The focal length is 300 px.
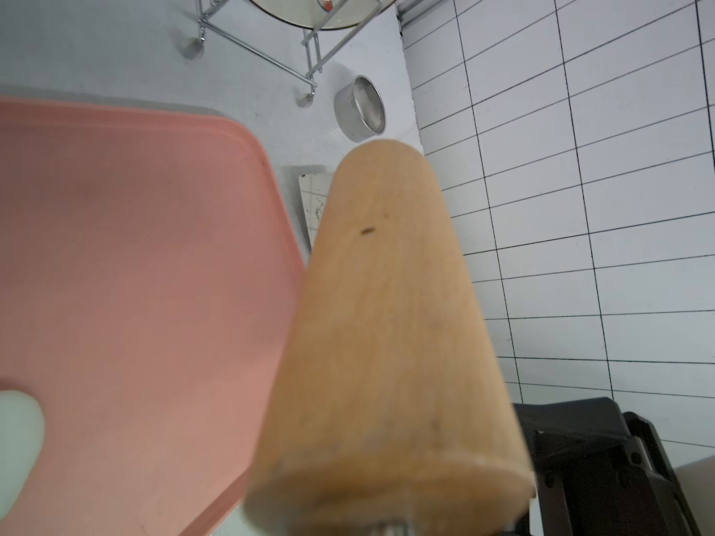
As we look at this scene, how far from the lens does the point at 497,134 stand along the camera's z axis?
0.56 m

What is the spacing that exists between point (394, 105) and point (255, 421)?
21.20 inches

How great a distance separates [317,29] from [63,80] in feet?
0.70

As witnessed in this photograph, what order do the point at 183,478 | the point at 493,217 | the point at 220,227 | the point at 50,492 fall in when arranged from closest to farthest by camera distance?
the point at 50,492 < the point at 183,478 < the point at 220,227 < the point at 493,217

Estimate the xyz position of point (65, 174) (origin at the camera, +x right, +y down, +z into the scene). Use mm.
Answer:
(-176, -53, 203)

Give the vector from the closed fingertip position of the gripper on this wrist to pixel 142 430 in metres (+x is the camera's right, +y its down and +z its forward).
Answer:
(-0.151, 0.050, 0.121)

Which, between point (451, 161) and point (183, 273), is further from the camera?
point (451, 161)

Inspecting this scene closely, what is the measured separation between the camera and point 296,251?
322mm

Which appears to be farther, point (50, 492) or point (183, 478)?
point (183, 478)

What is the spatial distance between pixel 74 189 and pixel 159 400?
0.14 metres

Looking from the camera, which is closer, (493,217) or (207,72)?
(207,72)

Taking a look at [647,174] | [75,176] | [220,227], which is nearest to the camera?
[75,176]

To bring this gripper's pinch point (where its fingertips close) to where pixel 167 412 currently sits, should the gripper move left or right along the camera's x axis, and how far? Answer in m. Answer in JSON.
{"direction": "left", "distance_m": 0.142}

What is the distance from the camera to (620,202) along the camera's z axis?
0.46 m

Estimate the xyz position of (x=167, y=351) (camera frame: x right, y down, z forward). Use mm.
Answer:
(-134, 56, 232)

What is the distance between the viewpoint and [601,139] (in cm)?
46.4

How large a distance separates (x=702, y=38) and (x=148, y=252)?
2.396 feet

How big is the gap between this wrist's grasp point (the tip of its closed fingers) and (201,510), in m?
0.22

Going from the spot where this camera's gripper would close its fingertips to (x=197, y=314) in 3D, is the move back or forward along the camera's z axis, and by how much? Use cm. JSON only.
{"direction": "forward", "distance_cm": 15.4}

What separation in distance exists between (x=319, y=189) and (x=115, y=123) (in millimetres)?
179

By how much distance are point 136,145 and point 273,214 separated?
114 millimetres

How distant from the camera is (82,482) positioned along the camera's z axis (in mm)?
192

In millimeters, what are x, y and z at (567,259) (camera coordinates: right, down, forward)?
(397, -15, 524)

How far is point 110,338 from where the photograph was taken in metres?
0.21

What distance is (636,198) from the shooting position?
45.0 centimetres

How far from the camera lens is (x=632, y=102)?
0.43 meters

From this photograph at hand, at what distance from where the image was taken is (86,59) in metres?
0.22
